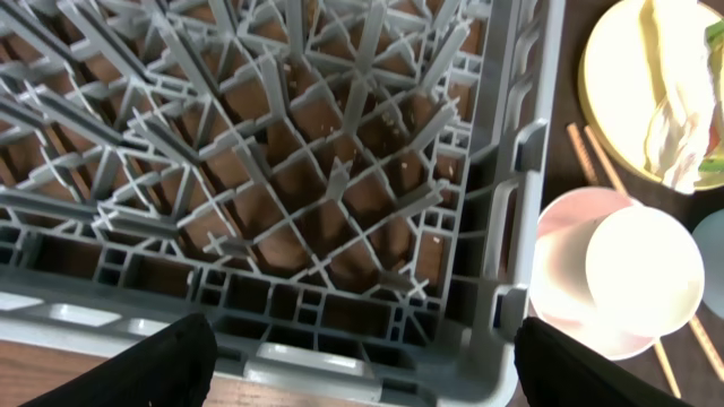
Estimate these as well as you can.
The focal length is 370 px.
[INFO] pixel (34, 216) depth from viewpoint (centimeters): 24.4
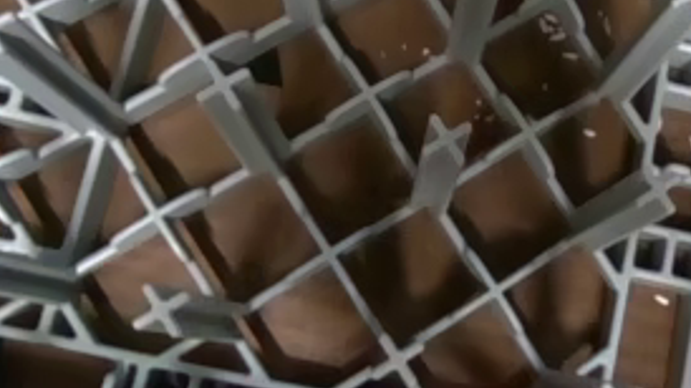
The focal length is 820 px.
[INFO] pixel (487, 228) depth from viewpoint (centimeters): 27.8
